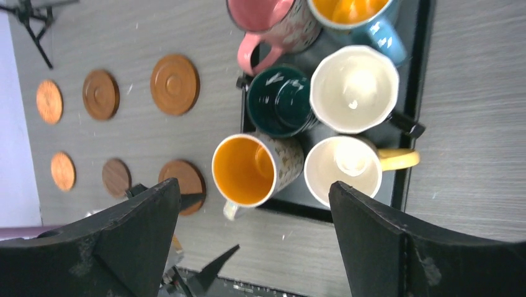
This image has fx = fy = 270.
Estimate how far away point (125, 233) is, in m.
0.088
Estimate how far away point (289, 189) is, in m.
0.427
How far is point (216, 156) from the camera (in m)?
0.336
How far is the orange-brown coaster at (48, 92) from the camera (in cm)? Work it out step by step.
Physical size: about 11.0 cm
Edge pixels: (47, 79), (51, 124)
Size in pixels = sqrt((51 - 47)^2 + (124 - 79)^2) = 45 px
Depth = focal length * physical size / size in pixels = 270 * 11.0 / 45 = 66.0 cm
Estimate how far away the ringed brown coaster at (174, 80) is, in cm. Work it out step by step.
Physical size: about 10.9 cm
Edge pixels: (174, 54), (174, 115)
Size in pixels = 115 - 54 = 61 px
Depth = focal length * physical size / size in pixels = 270 * 10.9 / 61 = 48.2 cm
